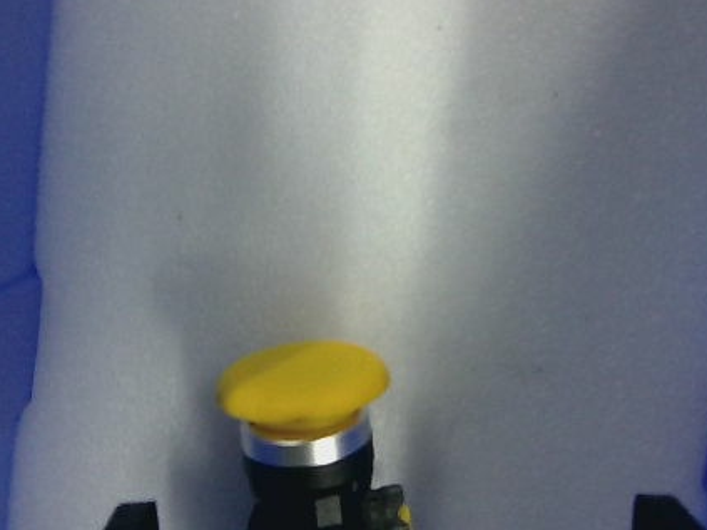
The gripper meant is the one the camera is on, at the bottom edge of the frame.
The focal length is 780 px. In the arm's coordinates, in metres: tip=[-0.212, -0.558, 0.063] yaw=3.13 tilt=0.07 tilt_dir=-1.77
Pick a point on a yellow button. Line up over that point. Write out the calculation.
Yellow button: pixel (295, 388)
Where the gripper would land: (384, 485)
Offset right in the picture ≈ -0.019 m
Offset up in the picture ≈ 0.024 m
Picture right, in the arm's axes = (cos(yaw), sin(yaw)) = (cos(3.13), sin(3.13)) = (-1.000, 0.012)
Picture up, in the arm's axes = (-sin(yaw), cos(yaw)) = (-0.012, -1.000)
Move = offset right * picture right + offset up * picture up = -0.019 * (-1.000, 0.012) + 0.024 * (-0.012, -1.000) = (0.019, -0.024) m
Target = tip + move = (-0.212, -0.558) + (0.019, -0.024) = (-0.193, -0.582) m
Length of the move = sqrt(0.019^2 + (-0.024)^2) = 0.031 m
Lined up before the move (within 0.02 m)? 0.031 >= 0.02, so no
